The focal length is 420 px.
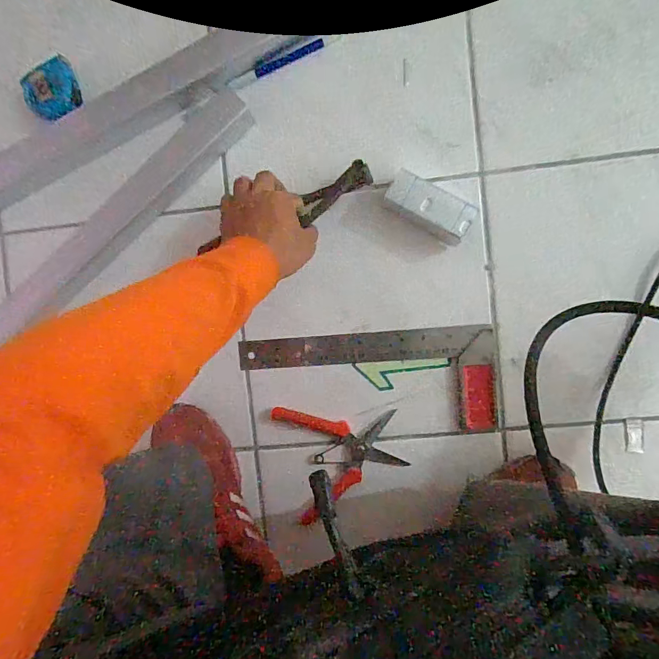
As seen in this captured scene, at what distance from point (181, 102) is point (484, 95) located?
34.9 centimetres

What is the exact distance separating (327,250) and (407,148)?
0.16 m

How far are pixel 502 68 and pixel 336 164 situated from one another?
0.21 m

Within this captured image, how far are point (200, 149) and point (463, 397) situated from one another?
431 mm

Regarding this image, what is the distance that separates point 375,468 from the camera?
19.58 inches

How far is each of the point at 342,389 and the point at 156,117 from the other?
15.21 inches

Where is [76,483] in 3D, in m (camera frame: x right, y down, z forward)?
(-0.152, 0.093, 0.251)

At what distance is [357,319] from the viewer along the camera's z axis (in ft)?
1.65

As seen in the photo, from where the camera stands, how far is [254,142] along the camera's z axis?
0.51 m

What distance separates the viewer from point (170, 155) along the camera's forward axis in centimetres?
49.8

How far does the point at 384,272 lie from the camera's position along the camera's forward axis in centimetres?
49.5

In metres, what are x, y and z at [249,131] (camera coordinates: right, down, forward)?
(-0.096, -0.238, 0.503)

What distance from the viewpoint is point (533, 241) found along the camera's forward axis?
1.598 feet

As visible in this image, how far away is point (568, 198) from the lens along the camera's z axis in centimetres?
48.5

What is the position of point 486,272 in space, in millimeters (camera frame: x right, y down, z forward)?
(183, -67, 487)

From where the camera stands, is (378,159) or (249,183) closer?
(249,183)

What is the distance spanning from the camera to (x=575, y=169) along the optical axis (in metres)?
0.48

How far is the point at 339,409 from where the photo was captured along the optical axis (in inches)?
20.04

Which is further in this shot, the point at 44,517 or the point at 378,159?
the point at 378,159

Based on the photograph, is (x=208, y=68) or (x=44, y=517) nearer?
(x=44, y=517)

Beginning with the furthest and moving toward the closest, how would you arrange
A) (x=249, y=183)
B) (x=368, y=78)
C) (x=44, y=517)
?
1. (x=368, y=78)
2. (x=249, y=183)
3. (x=44, y=517)

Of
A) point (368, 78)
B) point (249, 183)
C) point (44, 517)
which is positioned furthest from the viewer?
point (368, 78)

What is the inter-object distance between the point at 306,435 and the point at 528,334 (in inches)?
11.37
